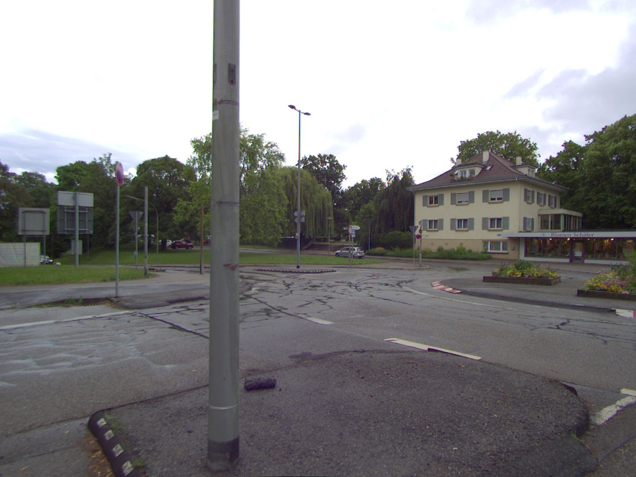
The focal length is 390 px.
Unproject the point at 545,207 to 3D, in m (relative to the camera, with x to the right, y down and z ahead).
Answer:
(27.35, -3.57, 48.75)

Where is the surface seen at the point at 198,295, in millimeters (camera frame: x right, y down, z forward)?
(-3313, 1521, 10593)

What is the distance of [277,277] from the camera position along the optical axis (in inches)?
685

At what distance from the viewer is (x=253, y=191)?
4564 centimetres

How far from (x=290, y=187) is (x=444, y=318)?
197 ft

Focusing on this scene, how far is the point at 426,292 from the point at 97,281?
1058 centimetres

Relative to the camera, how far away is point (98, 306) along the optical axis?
8848 mm

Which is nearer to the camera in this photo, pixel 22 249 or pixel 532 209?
pixel 22 249

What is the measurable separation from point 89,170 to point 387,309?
7249cm

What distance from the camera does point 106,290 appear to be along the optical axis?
33.7 ft

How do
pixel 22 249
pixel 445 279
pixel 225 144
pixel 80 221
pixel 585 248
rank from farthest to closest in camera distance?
1. pixel 585 248
2. pixel 22 249
3. pixel 80 221
4. pixel 445 279
5. pixel 225 144

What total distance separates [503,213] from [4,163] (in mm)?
70360

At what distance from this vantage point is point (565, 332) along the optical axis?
7131 mm

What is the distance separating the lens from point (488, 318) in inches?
325

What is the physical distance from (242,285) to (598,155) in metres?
56.3

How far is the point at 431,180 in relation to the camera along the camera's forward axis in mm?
53547

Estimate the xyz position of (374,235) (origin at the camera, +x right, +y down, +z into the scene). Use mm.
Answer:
(8282, -469, 58765)

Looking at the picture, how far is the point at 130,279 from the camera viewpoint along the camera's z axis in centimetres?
1303

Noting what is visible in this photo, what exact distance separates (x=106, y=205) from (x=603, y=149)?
7262 cm

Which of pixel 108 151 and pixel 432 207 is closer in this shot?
pixel 432 207

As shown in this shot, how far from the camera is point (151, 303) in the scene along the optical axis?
917 cm

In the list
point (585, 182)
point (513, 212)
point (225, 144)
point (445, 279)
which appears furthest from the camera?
point (585, 182)
